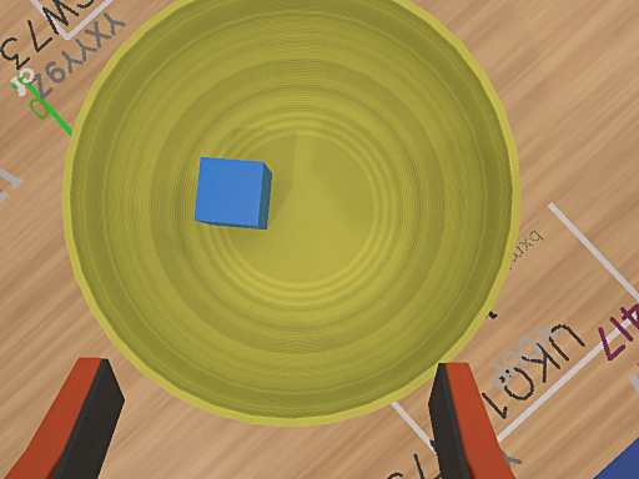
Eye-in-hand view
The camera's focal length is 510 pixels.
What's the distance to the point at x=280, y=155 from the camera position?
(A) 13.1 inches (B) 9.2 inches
(B) 9.2 inches
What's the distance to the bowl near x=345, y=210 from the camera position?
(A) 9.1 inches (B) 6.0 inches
(A) 9.1 inches
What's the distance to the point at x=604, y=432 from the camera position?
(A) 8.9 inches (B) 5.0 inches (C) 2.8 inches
(A) 8.9 inches
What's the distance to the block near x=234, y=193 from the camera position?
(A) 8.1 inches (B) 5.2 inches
(A) 8.1 inches
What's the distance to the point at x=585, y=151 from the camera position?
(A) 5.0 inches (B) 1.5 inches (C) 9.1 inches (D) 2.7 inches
(C) 9.1 inches
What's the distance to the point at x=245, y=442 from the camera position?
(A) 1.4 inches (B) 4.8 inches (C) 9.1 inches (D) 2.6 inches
(C) 9.1 inches
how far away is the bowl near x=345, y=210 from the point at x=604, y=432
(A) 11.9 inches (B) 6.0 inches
(B) 6.0 inches
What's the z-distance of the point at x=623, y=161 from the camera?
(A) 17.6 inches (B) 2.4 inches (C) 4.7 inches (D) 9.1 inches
(D) 9.1 inches
